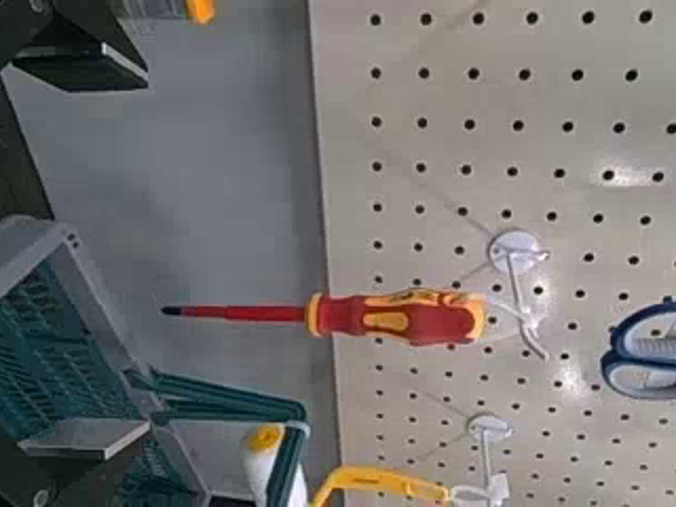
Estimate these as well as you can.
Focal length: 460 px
1. Say the depth of the screwdriver at 396,317. [millimeters]
251mm, roughly.
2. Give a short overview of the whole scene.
A red and yellow screwdriver hangs from a white hook on a pale pegboard, with blue-handled scissors partly visible at the right edge. A yellow tool hangs near the bottom, and a teal and grey crate sits at the lower left. Dark gripper parts show along the left side.
3. Between the screwdriver at 396,317 and the spot at pixel 205,389, how far is it? [millimeters]
Close to 154mm.
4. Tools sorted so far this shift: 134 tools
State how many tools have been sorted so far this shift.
134 tools
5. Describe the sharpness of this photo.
Slightly soft and grainy
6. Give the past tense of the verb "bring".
Brought
